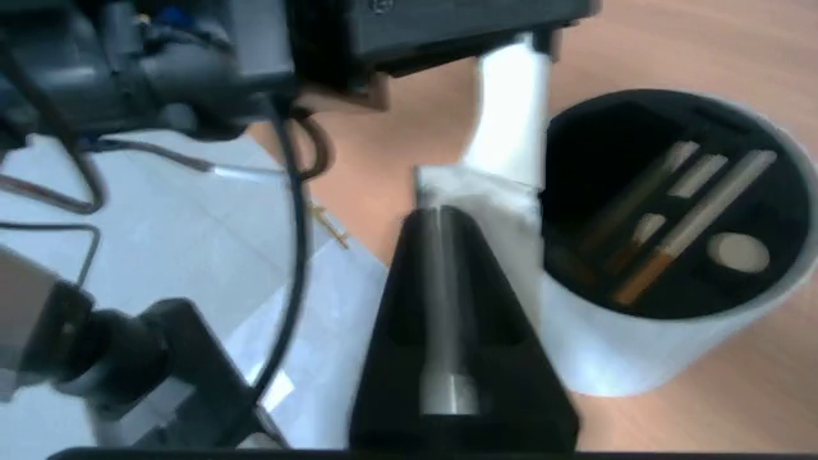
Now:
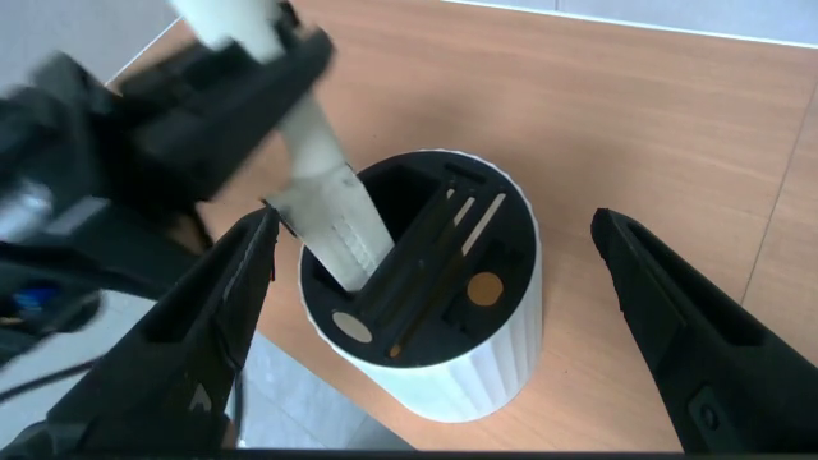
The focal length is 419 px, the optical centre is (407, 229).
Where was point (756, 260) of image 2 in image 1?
out of view
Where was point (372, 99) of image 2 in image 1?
hidden
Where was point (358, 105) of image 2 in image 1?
hidden
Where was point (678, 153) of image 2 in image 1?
out of view
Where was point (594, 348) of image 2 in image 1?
[765, 349]
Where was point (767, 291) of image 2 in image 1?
out of view
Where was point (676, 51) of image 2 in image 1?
out of view
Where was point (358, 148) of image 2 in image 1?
hidden
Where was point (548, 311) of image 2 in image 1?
hidden
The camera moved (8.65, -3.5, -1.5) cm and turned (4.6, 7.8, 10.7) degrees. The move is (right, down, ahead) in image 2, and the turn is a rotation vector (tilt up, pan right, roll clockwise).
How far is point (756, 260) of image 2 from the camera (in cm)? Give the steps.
Same point in image 1: out of view, so can't triangulate
Depth ≈ 38.5 cm
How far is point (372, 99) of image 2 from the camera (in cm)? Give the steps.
Same point in image 1: hidden, so can't triangulate
Depth ≈ 65.1 cm
